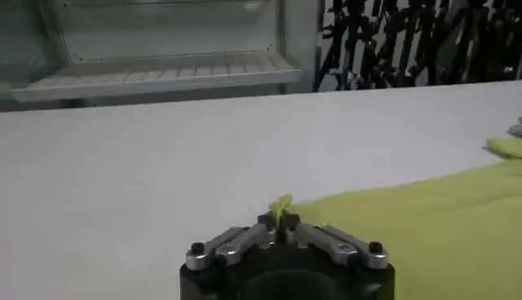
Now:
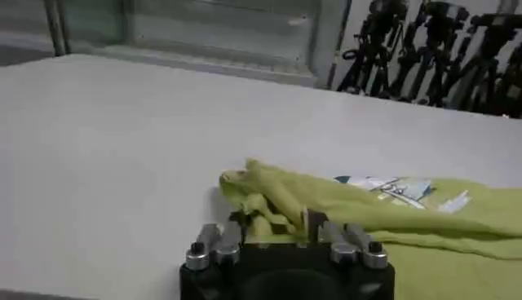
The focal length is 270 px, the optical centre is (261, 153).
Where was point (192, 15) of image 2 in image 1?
[133, 23]
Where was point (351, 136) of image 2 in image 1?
[413, 177]
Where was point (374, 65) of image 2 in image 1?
[360, 41]
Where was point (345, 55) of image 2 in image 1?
[324, 34]
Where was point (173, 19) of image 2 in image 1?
[112, 31]
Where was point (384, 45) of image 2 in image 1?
[365, 15]
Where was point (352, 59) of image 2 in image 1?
[330, 37]
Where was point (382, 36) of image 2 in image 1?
[361, 5]
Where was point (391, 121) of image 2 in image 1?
[439, 126]
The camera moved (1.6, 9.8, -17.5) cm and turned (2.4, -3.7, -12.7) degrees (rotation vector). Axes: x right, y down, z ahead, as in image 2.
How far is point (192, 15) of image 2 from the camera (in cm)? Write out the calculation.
Match in image 1: (133, 23)
Lens distortion: small
Corrected for the turn = (133, 23) rotated by (-2.4, 3.7, 12.7) degrees = (185, 18)
Shift in x = 185 - 192 = -7 px, too small to triangulate
Estimated depth ~ 132.0 cm
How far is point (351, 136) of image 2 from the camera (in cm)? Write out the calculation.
Match in image 1: (413, 177)
Lens distortion: small
Corrected for the turn = (413, 177) rotated by (-2.4, 3.7, 12.7) degrees = (427, 226)
Shift in y = 226 - 136 = 90 px
Pixels from centre = 226 - 153 = 73 px
Depth = (focal length * move down - pixels from centre * move ahead) / shift = (270 * 9.8 - 73 * (-17.5)) / 90 = (2646 - (-1277.5)) / 90 = 3923.5 / 90 = 43.6 cm
